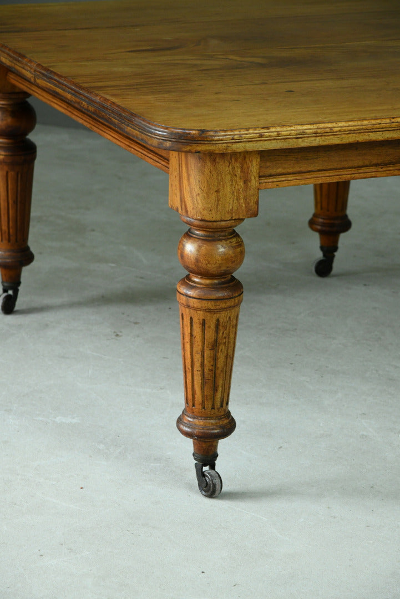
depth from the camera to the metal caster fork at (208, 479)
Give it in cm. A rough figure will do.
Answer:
273 centimetres
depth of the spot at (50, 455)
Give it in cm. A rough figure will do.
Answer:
289 centimetres
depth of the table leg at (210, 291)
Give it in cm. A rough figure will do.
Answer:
259 centimetres
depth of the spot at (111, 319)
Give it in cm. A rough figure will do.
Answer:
360 centimetres
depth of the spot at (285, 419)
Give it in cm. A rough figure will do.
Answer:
304 centimetres
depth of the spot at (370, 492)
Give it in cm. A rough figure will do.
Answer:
276 centimetres
